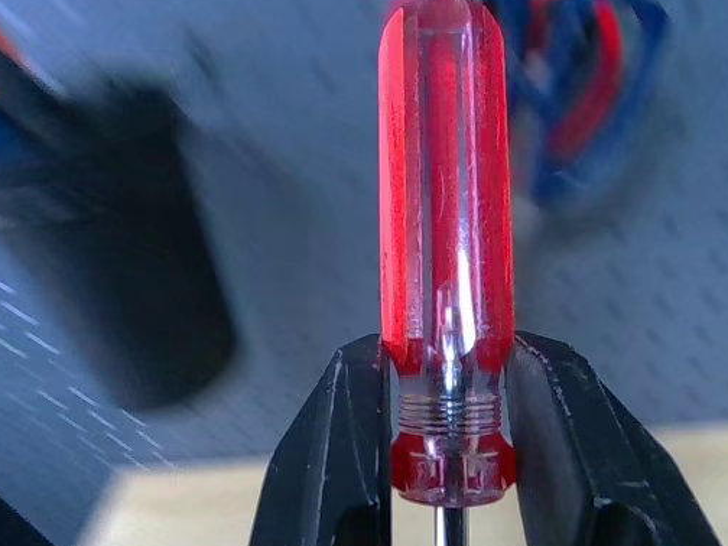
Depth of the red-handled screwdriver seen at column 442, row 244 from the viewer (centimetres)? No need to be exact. 10 centimetres, roughly.
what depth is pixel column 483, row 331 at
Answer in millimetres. Maybe 93 millimetres.
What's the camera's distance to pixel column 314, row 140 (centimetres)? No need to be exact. 25 centimetres, roughly.
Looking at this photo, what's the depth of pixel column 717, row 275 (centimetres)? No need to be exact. It's about 26 centimetres away.
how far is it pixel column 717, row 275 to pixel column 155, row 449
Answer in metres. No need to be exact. 0.39 metres
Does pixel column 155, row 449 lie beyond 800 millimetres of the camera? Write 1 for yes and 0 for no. 0
